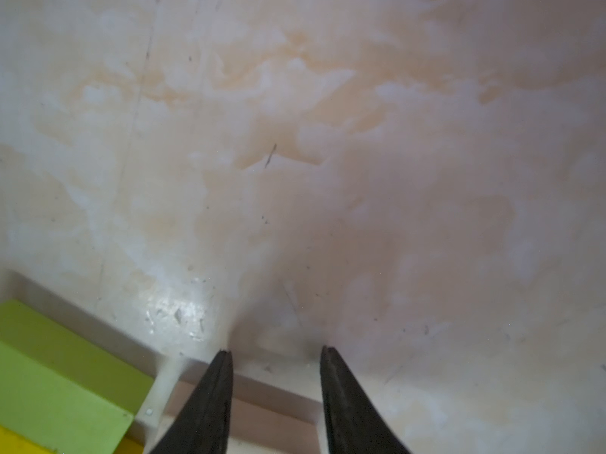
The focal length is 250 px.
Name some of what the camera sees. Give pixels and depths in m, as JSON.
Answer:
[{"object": "cream block", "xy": [275, 413], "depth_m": 0.107}]

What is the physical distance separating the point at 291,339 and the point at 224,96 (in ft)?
0.280

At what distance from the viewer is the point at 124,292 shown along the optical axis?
8.8cm

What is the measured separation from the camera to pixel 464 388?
0.377 feet

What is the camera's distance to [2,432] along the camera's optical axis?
8.0 cm

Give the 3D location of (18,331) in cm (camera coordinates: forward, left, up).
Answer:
(7.7, 9.7, -3.4)

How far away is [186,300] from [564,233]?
0.140 meters

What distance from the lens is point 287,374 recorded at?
0.340 ft

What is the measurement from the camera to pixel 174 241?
8.7cm

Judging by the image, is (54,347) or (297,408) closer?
(54,347)

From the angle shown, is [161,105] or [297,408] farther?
[297,408]

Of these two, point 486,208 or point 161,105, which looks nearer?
point 161,105

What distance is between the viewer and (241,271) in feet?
0.302

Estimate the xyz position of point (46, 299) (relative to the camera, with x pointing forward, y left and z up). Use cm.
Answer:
(8.6, 9.6, -2.6)

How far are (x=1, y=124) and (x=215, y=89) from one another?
7.1cm

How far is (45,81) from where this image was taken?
0.231 ft

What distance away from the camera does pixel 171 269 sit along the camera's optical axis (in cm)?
8.9

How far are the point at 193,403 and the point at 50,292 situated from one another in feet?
0.230
